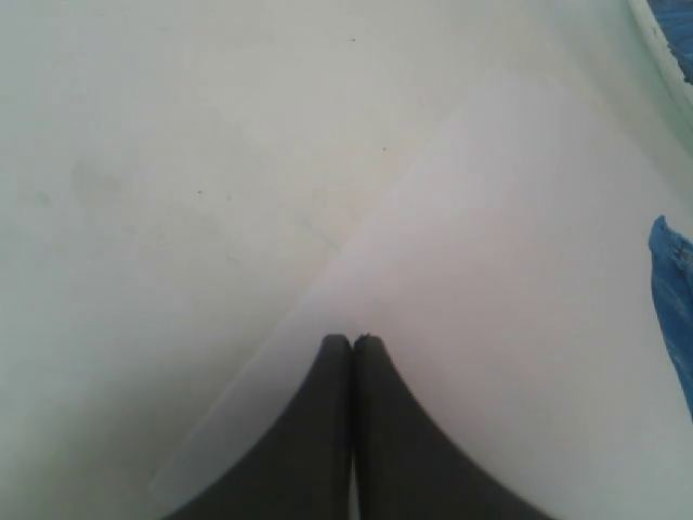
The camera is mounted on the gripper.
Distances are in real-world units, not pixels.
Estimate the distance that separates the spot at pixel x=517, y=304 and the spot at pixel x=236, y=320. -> I'd say 3.1 inches.
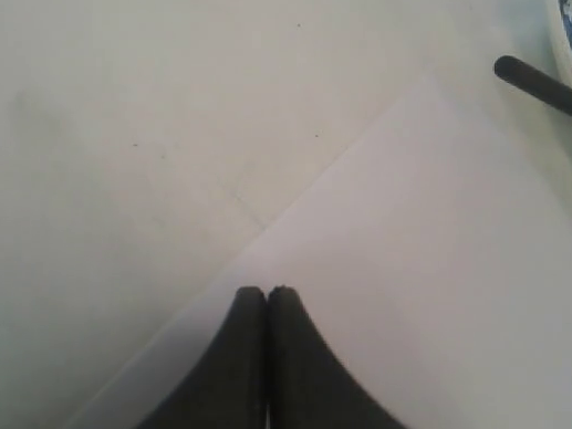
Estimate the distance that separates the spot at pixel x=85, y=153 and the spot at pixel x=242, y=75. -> I'd say 2.3 inches.
